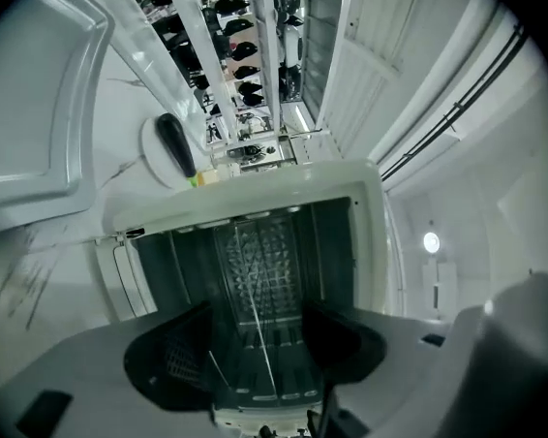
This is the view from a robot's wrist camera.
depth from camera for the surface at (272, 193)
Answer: 10.6 centimetres
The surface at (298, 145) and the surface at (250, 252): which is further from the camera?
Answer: The surface at (298, 145)
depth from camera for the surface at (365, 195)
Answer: 10.8 centimetres
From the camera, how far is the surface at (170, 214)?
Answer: 10.2 centimetres
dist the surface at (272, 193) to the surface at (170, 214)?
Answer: 8.3 centimetres
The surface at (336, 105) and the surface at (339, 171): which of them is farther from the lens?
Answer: The surface at (336, 105)
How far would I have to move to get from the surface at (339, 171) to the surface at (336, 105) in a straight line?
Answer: 347.7 centimetres
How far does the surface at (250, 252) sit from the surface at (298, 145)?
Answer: 523.8 centimetres
